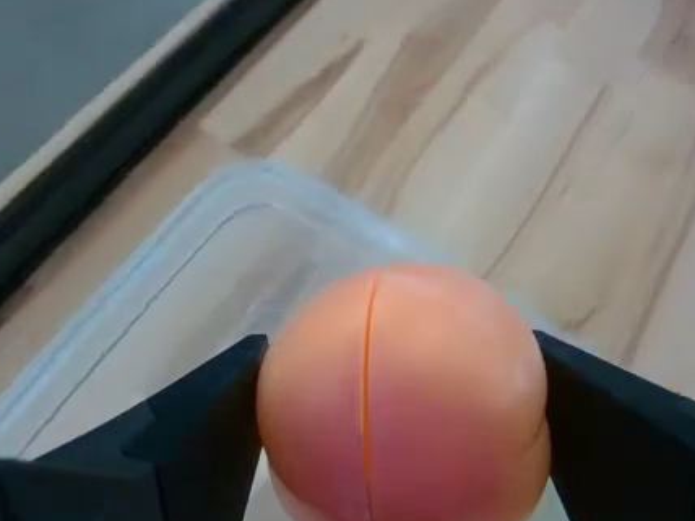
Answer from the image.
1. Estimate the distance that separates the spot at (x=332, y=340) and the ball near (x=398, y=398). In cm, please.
That's roughly 1.3 centimetres.
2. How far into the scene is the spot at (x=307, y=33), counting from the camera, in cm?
30.0 centimetres, roughly.
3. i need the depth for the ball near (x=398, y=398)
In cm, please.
It's 7.2 centimetres away.
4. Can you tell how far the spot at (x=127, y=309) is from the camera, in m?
Maybe 0.172 metres.
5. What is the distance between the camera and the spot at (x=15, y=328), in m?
I'd estimate 0.220 metres.
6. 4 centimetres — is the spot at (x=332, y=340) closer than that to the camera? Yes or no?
No
